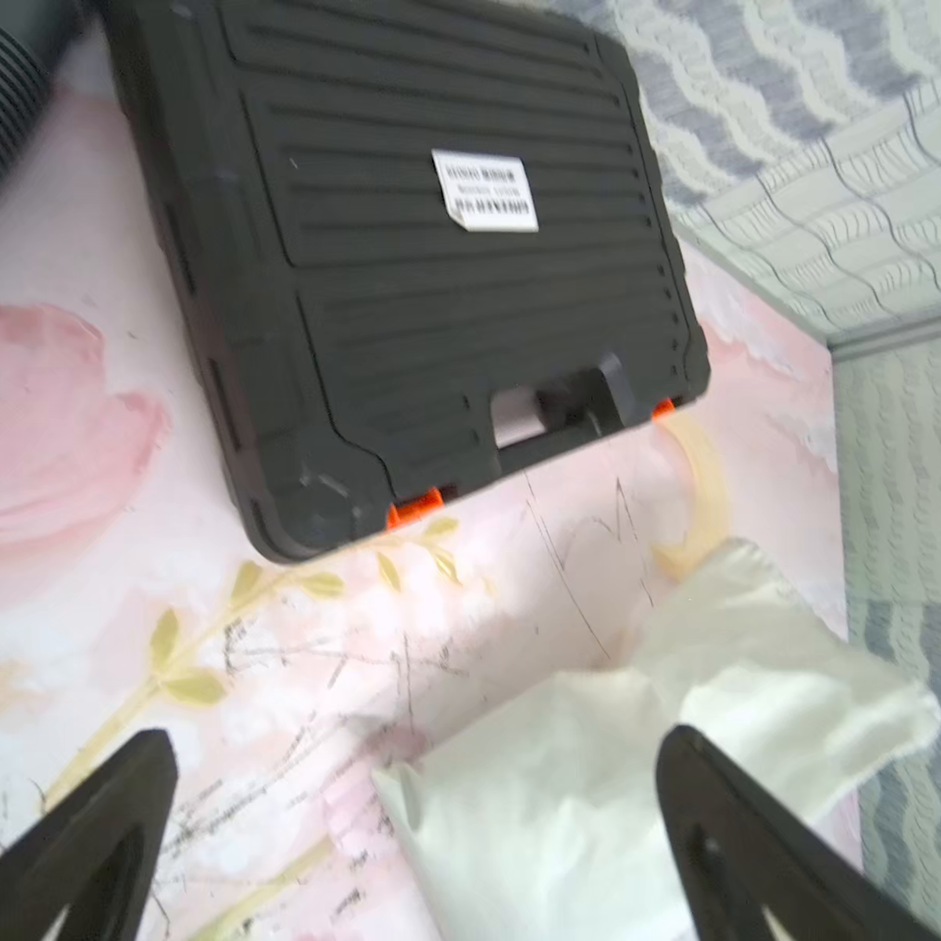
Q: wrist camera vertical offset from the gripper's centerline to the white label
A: 3.2 inches up.
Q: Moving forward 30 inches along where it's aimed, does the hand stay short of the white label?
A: No.
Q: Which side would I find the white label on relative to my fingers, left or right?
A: Right.
